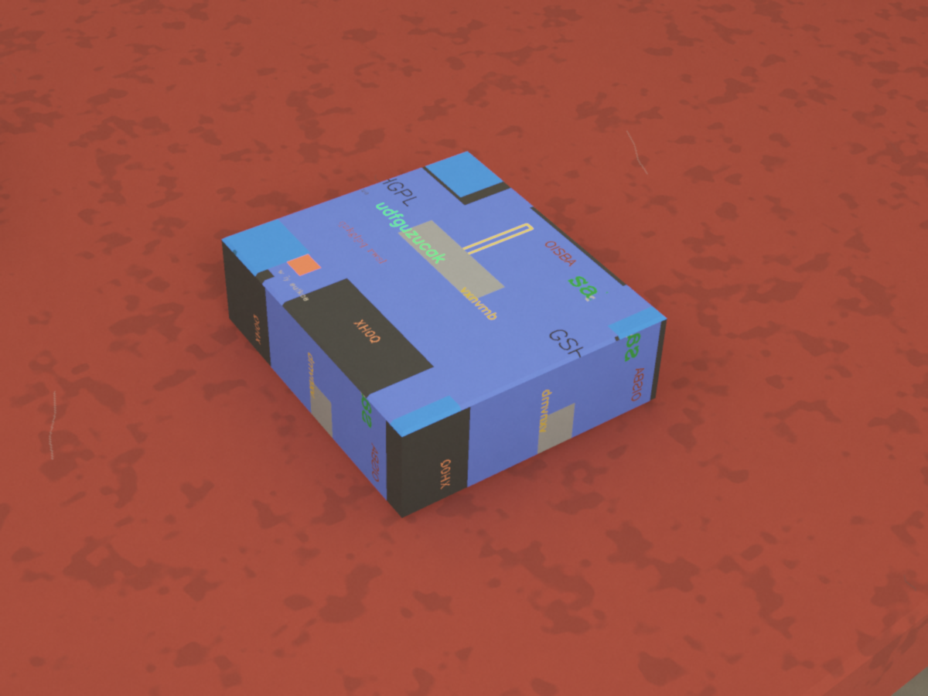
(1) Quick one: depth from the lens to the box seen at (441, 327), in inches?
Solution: 14 in
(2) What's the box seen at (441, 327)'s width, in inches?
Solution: 3 in
